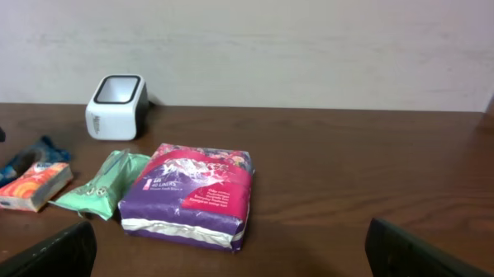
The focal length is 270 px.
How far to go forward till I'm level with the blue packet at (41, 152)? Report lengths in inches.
~10.6 in
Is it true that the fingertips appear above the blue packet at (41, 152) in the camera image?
no
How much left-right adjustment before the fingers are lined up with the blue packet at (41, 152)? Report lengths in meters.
0.268 m to the left
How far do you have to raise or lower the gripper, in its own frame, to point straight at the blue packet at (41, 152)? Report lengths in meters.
0.093 m down
